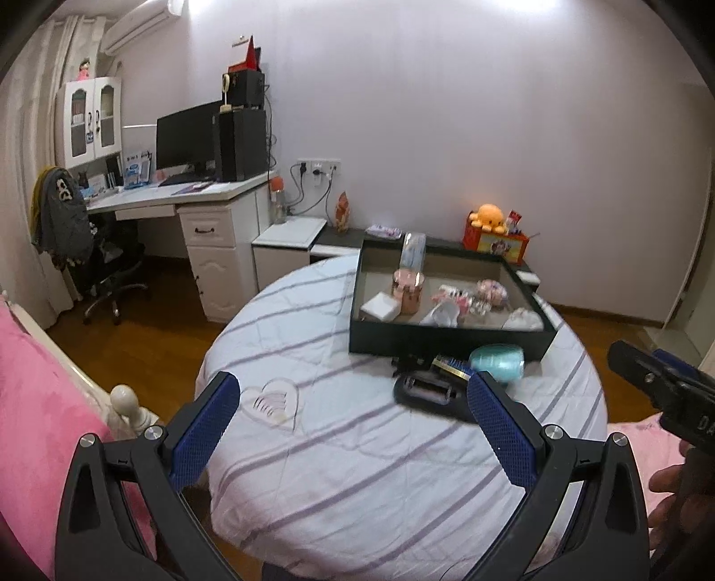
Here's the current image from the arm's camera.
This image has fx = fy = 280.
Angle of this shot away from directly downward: 57°
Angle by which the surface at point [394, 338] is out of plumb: 1°
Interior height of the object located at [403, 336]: 1.9 inches
